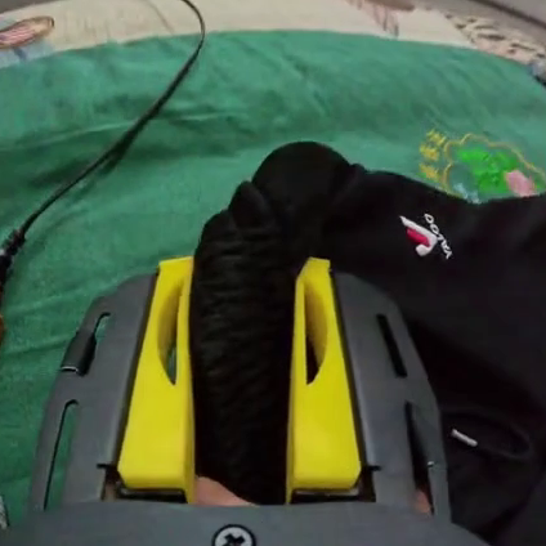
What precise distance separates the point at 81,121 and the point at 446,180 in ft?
1.447

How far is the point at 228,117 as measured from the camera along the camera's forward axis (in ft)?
1.259

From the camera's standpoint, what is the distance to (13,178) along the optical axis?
11.38 inches

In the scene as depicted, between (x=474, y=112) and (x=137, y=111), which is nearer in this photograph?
(x=137, y=111)

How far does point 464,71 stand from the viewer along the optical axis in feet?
1.960

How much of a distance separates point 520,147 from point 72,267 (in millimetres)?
698

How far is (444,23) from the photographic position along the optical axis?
0.751m

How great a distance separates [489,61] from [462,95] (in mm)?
274

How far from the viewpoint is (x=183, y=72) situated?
0.381 meters

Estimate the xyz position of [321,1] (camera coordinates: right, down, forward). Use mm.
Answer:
(109, -557, 622)

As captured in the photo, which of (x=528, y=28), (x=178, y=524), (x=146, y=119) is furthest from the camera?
(x=528, y=28)

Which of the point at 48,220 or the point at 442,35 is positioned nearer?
the point at 48,220

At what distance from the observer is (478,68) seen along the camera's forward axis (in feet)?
2.053

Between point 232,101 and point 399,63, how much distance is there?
33.2 cm

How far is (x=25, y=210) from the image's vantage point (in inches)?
11.25

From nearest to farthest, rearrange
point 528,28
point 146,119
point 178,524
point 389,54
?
point 178,524 → point 146,119 → point 389,54 → point 528,28

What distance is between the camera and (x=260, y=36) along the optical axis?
18.29 inches

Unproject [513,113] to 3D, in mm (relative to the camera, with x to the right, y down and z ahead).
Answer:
(482, -310, 591)

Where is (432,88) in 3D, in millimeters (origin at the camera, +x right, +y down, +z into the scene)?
(269, -304, 528)

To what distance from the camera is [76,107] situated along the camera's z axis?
12.78 inches

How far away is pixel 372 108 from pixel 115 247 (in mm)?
381

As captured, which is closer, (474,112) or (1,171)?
(1,171)

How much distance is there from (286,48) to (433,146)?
0.251 meters
